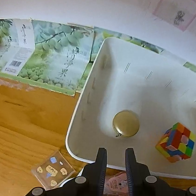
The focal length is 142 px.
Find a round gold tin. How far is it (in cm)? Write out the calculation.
Location: (125, 123)
Endpoints: (126, 110), (126, 137)
Size in the image = 137 - 110 = 27 px
True size ≈ 5.6 cm
Depth = focal length × true size / size in the image = 142 × 5.6 / 27 = 29.5 cm
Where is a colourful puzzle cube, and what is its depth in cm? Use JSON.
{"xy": [176, 142], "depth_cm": 24.1}
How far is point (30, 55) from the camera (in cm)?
29.9
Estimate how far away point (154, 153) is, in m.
0.28
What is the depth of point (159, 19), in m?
0.21
